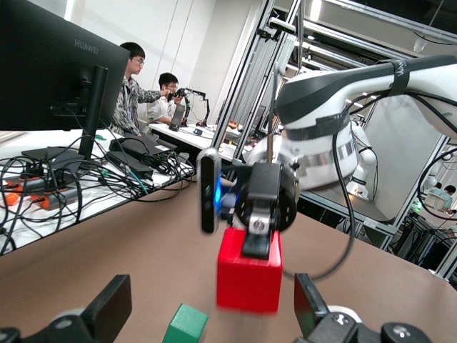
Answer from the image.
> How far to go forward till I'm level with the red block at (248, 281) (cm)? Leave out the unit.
13.3
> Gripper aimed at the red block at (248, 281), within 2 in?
nope
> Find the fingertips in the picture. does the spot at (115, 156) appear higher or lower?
higher
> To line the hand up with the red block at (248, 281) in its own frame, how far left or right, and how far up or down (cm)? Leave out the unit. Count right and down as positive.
[2.9, 6.7]
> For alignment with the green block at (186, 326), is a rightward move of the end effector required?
nope
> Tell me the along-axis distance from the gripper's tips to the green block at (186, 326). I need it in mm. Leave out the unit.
234
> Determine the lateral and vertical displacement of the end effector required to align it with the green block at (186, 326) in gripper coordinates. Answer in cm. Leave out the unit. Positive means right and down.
[-5.7, 18.8]
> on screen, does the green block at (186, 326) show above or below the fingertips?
below
